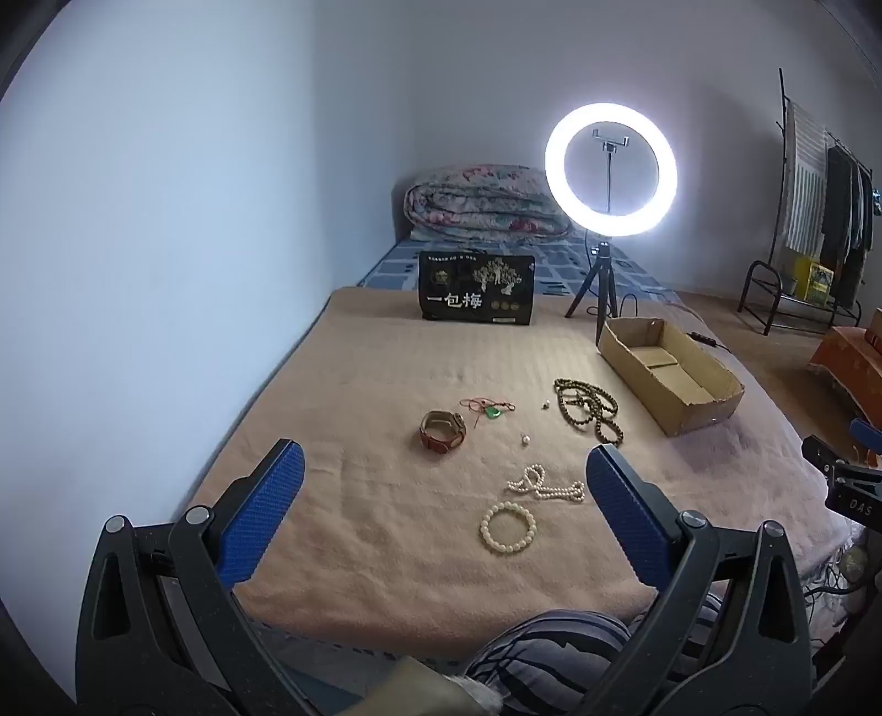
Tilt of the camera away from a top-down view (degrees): 55
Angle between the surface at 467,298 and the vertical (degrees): 14
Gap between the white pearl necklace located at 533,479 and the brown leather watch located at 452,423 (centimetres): 8
